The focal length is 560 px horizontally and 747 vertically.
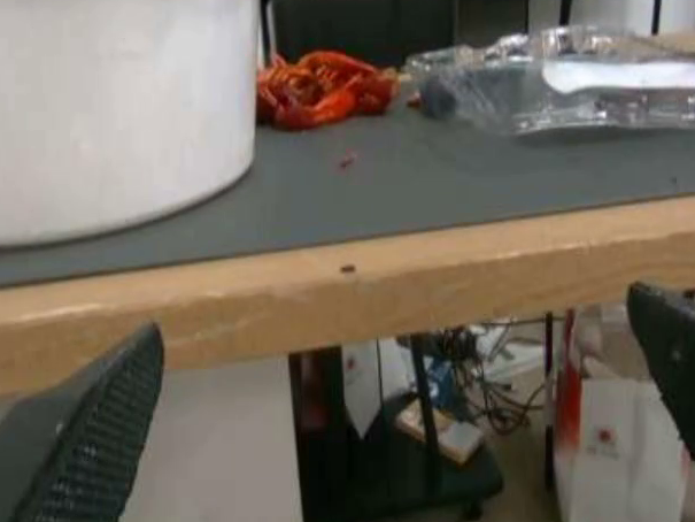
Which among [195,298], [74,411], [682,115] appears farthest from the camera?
[682,115]

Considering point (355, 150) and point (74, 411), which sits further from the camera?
point (355, 150)

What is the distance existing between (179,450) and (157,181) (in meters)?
0.802

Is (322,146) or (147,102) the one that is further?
(322,146)

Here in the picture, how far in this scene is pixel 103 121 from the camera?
9.69 inches

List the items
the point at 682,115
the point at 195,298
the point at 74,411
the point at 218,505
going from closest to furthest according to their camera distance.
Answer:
the point at 74,411, the point at 195,298, the point at 682,115, the point at 218,505

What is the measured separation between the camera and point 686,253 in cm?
21.5

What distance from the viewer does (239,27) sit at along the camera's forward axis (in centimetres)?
29.6

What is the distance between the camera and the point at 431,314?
223mm

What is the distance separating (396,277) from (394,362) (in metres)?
1.143

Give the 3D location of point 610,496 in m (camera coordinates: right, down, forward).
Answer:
(0.531, 0.357, 1.121)

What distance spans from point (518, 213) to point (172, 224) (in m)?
0.162

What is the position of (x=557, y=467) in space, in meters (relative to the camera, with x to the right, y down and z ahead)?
(0.444, 0.328, 1.178)

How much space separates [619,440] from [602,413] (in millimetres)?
56

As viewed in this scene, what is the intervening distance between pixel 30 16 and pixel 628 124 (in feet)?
0.994

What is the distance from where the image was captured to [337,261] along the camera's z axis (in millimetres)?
227

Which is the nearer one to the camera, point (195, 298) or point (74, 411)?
point (74, 411)

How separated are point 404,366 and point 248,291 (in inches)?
46.23

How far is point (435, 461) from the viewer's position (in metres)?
1.261

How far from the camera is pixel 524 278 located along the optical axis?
21.5 centimetres

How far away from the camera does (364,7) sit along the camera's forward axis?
2.242 feet

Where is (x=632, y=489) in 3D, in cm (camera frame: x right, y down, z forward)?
(56.7, 34.1, 110.5)

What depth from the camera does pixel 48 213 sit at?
0.825 ft
